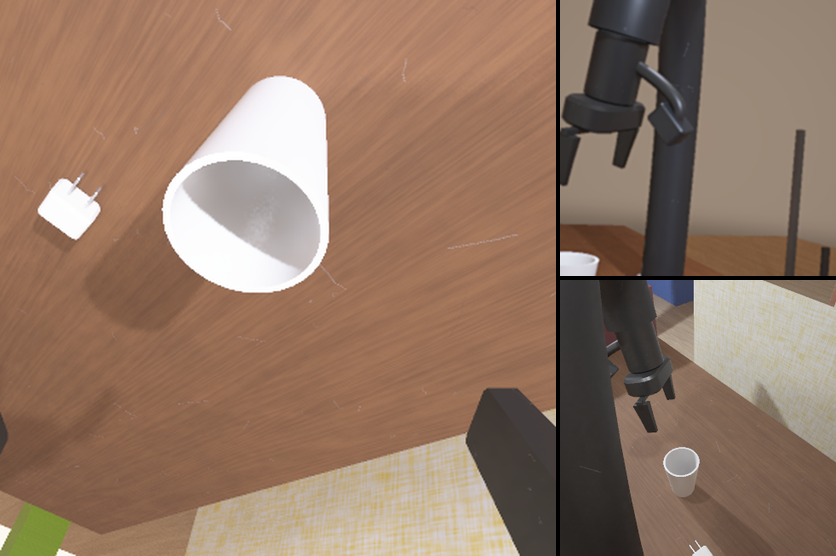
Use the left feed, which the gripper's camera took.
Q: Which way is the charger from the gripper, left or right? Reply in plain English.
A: The charger? left.
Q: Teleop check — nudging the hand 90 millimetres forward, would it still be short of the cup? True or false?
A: True.
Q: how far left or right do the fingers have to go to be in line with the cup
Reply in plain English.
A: 6 millimetres right.
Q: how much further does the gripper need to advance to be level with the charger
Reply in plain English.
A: About 217 millimetres, forward only.
